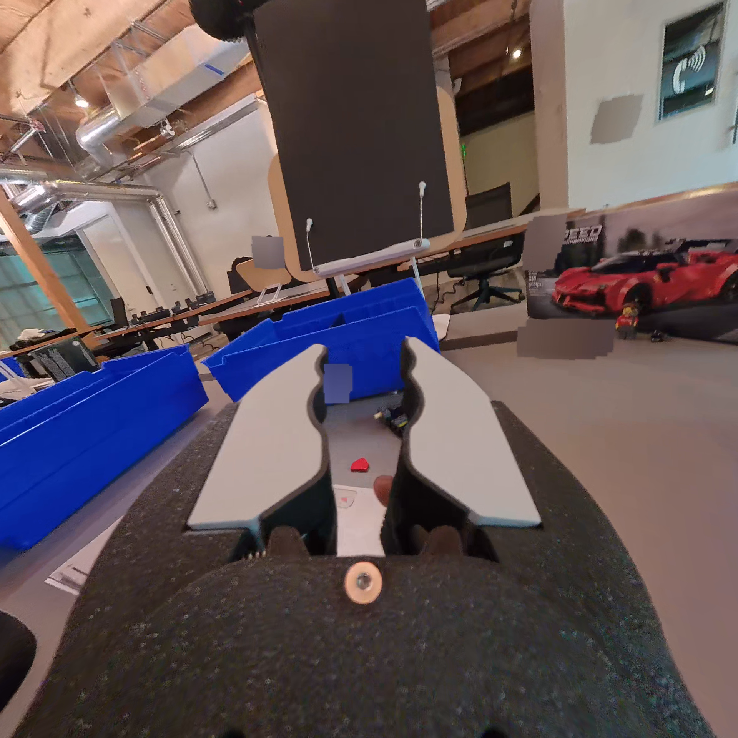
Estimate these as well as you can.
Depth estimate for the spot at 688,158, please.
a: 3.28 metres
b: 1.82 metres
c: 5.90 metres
a
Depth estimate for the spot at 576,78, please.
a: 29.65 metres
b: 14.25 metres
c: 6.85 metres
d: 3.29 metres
d
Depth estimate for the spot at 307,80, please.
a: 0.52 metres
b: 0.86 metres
a
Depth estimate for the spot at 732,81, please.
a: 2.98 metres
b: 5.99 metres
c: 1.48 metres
a
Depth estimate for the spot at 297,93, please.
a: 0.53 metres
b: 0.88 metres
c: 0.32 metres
a
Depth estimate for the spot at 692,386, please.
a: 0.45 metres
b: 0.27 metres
b
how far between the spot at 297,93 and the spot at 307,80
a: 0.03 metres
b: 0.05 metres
a
